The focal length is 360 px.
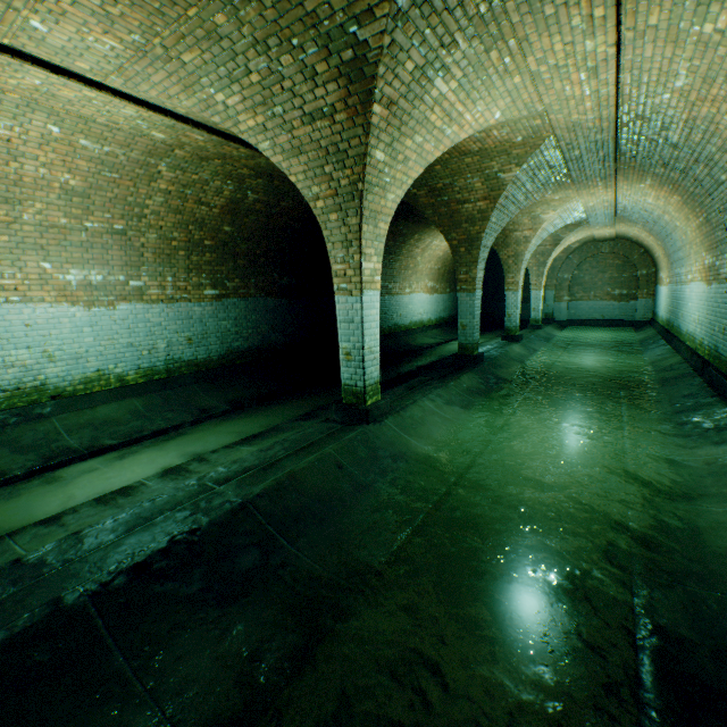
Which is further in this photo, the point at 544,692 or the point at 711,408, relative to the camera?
the point at 711,408

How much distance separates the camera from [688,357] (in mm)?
8812

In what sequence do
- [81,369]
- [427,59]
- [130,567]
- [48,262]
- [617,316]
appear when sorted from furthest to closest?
[617,316], [81,369], [48,262], [427,59], [130,567]

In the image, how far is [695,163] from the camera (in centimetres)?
605

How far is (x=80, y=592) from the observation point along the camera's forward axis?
2318mm

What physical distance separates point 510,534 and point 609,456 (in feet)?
8.36

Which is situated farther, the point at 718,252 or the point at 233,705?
the point at 718,252

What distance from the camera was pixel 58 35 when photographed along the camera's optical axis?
3512 millimetres

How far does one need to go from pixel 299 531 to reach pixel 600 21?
548 centimetres

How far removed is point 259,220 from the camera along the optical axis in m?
8.79

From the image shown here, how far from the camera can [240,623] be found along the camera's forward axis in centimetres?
242

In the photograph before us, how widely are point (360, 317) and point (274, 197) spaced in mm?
5068

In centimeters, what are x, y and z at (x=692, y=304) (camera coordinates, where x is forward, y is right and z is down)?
(945, 855, -152)

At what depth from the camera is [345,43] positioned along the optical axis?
10.9ft

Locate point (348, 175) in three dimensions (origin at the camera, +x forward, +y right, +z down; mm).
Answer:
(4418, -186, -2285)

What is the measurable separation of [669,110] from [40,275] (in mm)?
9776

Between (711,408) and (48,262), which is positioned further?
(48,262)

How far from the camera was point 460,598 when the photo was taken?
276cm

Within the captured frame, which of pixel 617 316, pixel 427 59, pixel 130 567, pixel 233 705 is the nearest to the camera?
pixel 233 705

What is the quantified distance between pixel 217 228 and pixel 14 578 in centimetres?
728

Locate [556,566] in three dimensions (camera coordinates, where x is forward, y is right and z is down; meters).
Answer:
(3.04, 1.61, 1.70)

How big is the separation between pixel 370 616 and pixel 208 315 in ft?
24.9

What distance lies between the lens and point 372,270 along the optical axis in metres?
5.08
